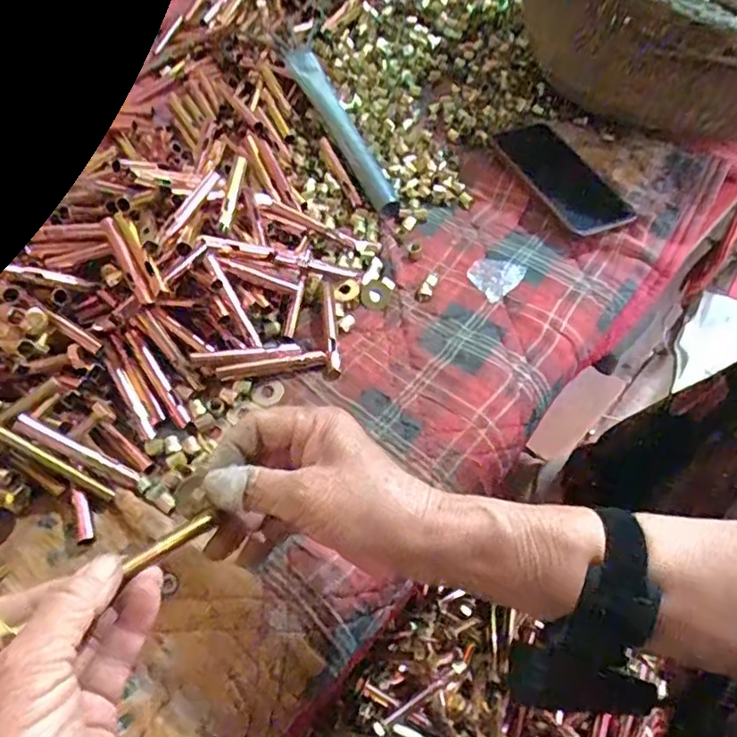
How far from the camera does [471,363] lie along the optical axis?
465 millimetres

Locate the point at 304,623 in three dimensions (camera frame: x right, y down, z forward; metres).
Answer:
(-0.038, 0.153, 0.354)

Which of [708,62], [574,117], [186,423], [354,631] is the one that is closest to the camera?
[354,631]

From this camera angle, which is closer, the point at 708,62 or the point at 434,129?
the point at 708,62

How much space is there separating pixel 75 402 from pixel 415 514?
26.9 cm

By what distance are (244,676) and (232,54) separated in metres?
0.633

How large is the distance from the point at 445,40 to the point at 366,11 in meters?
0.102

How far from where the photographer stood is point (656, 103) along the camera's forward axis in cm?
59.3

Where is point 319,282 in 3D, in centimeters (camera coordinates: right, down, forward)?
(-4.1, -7.3, 49.7)

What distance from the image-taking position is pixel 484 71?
676 millimetres

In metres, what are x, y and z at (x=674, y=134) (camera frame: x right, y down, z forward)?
(0.321, -0.246, 0.620)

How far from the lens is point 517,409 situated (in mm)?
448

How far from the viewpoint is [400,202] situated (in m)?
0.564

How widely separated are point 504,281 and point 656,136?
0.278 meters

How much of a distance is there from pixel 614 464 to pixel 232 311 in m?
0.360

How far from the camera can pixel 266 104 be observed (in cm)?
60.4

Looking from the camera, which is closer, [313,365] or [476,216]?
[313,365]

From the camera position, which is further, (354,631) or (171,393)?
(171,393)

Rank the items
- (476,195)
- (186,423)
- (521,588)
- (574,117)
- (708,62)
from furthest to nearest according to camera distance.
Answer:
1. (574,117)
2. (476,195)
3. (708,62)
4. (186,423)
5. (521,588)

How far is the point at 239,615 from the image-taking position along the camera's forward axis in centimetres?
35.2

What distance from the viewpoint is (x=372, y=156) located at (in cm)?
57.7

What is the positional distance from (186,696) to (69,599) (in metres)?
0.130

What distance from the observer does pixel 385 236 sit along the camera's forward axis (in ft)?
1.793
